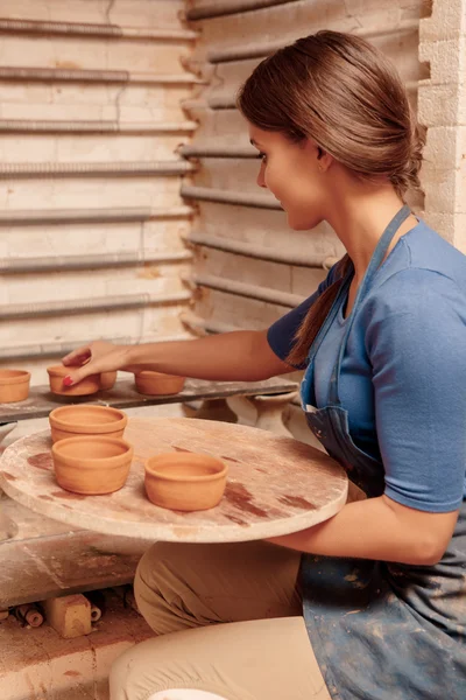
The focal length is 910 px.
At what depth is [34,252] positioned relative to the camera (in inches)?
185

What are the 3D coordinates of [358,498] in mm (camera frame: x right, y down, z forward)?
(358, 425, 2588)

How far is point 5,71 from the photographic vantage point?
4332 mm

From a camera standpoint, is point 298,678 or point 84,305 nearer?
point 298,678

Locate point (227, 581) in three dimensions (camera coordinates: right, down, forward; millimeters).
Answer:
(-13, 552, 2160)

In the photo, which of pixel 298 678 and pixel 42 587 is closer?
pixel 298 678

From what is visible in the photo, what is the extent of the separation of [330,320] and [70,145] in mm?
3021

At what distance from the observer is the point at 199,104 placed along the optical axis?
4828 millimetres

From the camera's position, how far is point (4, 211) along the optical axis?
4.49 metres

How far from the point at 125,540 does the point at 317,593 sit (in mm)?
1356

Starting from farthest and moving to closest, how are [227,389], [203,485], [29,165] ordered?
[29,165], [227,389], [203,485]

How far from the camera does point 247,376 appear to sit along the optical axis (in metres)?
2.61

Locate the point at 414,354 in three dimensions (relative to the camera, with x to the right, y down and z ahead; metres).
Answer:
(0.33, 0.01, 1.67)

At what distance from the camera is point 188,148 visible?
4.90m

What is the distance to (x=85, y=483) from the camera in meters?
1.75

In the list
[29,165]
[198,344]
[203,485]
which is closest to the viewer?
[203,485]

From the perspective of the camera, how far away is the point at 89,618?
9.04 feet

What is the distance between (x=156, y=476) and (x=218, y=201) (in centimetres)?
318

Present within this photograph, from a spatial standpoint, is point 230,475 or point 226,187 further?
point 226,187

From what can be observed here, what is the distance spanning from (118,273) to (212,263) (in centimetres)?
52

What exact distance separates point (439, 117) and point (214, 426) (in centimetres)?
147

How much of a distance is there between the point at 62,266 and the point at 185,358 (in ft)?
7.18

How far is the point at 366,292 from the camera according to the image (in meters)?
1.87
